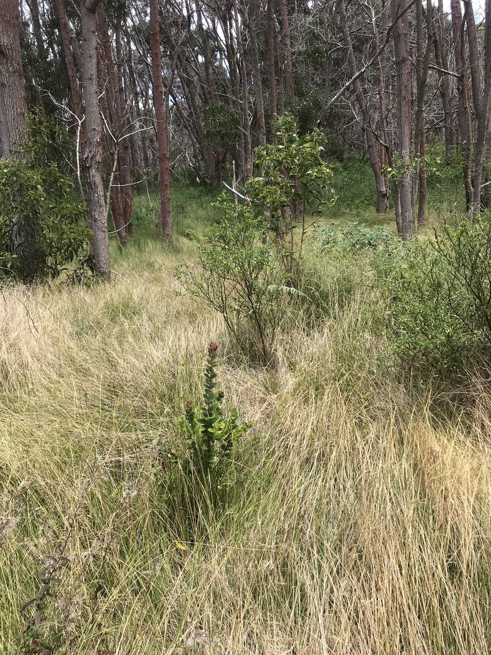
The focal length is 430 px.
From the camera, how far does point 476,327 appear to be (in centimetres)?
268

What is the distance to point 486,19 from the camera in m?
7.03

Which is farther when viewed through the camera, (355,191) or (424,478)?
(355,191)

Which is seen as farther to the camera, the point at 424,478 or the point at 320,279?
the point at 320,279

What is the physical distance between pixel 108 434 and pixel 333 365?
153 centimetres

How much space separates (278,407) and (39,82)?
50.5 ft

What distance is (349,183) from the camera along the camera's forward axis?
54.9ft

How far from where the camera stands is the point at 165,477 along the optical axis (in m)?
2.06

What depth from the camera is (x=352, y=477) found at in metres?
2.08

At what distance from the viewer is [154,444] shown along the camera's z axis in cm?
222

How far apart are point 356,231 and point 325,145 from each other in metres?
14.3

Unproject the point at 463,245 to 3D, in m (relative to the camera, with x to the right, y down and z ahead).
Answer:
(1.32, -0.50, 2.60)

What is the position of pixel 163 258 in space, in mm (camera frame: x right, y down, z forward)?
(-1628, -1360, 8520)

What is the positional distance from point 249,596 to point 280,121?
4.20 metres

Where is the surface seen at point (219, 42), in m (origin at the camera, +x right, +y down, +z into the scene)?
(-1.08, -11.92, 17.99)

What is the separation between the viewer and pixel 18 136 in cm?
628

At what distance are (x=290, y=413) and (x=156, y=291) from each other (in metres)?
3.62

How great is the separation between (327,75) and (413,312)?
1648cm

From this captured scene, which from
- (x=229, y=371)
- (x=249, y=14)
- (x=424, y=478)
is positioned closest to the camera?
(x=424, y=478)

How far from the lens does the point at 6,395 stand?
2.93 metres

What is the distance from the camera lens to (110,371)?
122 inches

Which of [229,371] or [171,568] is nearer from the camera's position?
[171,568]

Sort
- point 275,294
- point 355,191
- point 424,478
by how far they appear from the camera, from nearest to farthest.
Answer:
1. point 424,478
2. point 275,294
3. point 355,191
